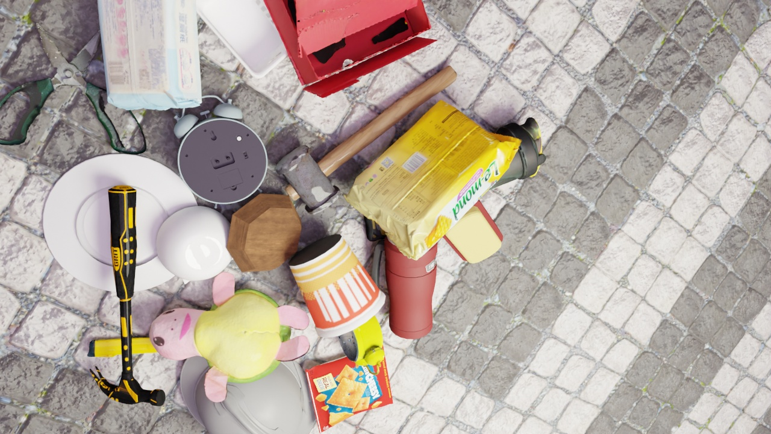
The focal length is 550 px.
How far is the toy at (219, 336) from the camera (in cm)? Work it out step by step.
Edge pixels: (204, 392), (309, 319)
Actual span across the line of sight ≈ 19.3 cm
Span in the image = √((309 - 204)² + (392 - 319)²) = 128 px
Distance = focal length · actual span / span in the image = 550 · 19.3 / 128 = 82.9 cm
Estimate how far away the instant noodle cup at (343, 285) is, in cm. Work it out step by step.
Edge pixels: (315, 241), (358, 327)
Actual span across the line of sight ≈ 15.2 cm
Span in the image = √((358 - 315)² + (327 - 241)²) = 96 px
Distance = focal length · actual span / span in the image = 550 · 15.2 / 96 = 87.1 cm
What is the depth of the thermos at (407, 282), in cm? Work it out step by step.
Edge pixels: (397, 248), (395, 334)
Actual span across the line of sight ≈ 14.3 cm
Span in the image = √((397 - 395)² + (334 - 248)²) = 86 px
Distance = focal length · actual span / span in the image = 550 · 14.3 / 86 = 91.5 cm
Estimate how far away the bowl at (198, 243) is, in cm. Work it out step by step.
Edge pixels: (155, 243), (226, 243)
Actual span across the line of sight ≈ 10.5 cm
Span in the image = 226 - 155 = 71 px
Distance = focal length · actual span / span in the image = 550 · 10.5 / 71 = 81.3 cm
